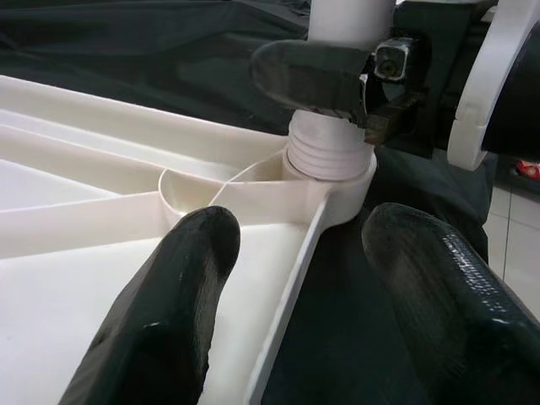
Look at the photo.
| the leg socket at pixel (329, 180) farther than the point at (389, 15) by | 4.8 centimetres. |
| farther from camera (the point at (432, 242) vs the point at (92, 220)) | The point at (92, 220). |
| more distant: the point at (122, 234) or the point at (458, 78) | The point at (122, 234). |
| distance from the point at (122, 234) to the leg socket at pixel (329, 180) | 10.7 centimetres. |
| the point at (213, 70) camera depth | 33.1 centimetres. |
